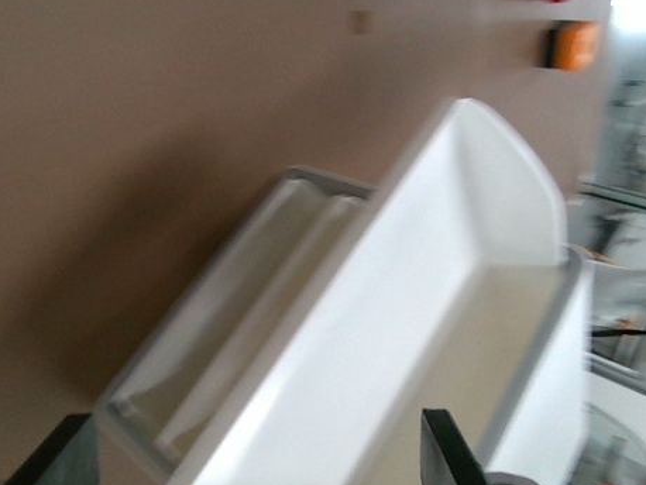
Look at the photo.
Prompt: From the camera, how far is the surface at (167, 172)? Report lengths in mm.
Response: Depth: 437 mm.

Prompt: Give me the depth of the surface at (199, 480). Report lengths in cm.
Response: The surface at (199, 480) sits about 26.4 cm away.

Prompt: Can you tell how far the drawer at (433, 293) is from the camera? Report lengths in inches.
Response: Depth: 15.6 in.

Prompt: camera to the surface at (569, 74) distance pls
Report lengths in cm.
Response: Roughly 120.6 cm from the viewpoint.

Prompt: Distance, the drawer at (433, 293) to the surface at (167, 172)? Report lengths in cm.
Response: They're about 22.9 cm apart.

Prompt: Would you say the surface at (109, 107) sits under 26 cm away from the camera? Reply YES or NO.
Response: NO.

